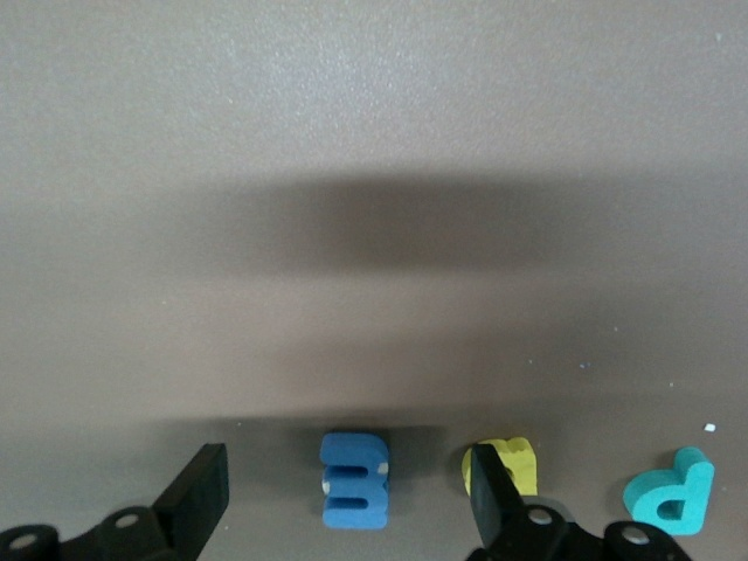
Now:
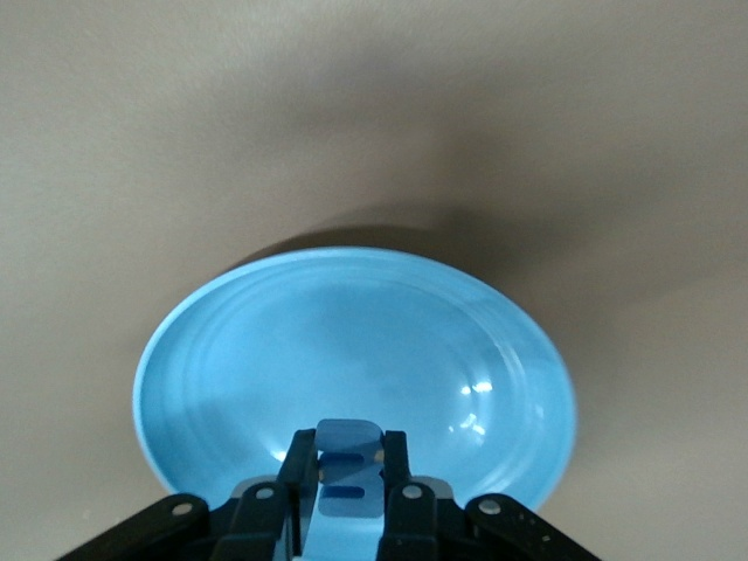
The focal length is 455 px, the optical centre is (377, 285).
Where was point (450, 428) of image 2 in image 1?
out of view
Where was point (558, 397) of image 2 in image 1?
out of view
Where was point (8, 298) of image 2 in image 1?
out of view
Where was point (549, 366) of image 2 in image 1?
out of view
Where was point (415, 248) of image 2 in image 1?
out of view
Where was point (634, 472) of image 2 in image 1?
out of view
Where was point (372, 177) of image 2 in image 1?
out of view
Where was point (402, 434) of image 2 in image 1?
on the gripper
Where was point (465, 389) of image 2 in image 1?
out of view
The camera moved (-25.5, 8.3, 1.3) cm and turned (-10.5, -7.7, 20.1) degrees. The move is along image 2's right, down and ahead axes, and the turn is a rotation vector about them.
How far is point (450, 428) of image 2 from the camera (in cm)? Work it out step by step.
Match in image 1: out of view, so can't triangulate
Depth ≈ 22.5 cm
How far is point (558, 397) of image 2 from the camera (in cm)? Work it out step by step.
Match in image 1: out of view, so can't triangulate
Depth ≈ 19.3 cm
